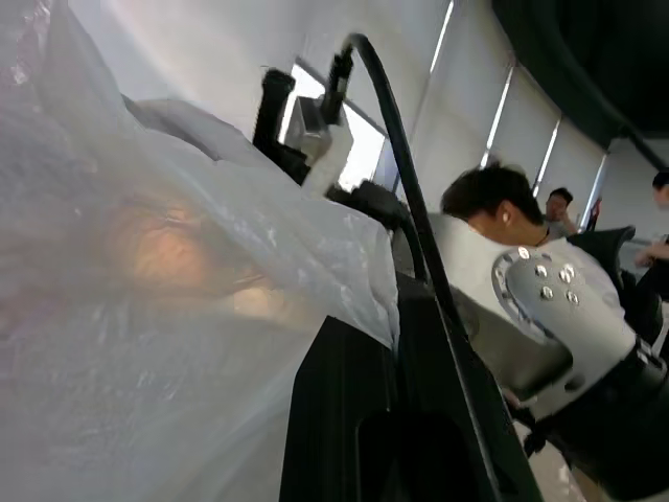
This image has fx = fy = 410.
What is the true 3D distance from the point at (338, 317) to the point at (254, 241)?
1 in.
What's the z-distance of the point at (254, 241) from the camera?
3 in.
Between the point at (587, 468) and the point at (383, 343), what's the distance?
6 in.
need distance the point at (624, 352) to the point at (297, 413)
6 in.
Which sits closer to the camera, the point at (338, 317) or the point at (624, 352), in this frame?
The point at (338, 317).
Where along the depth axis is the point at (587, 468), counting from the camera?
7 in.
I'd like the distance from the camera to the point at (432, 276).
4 in.
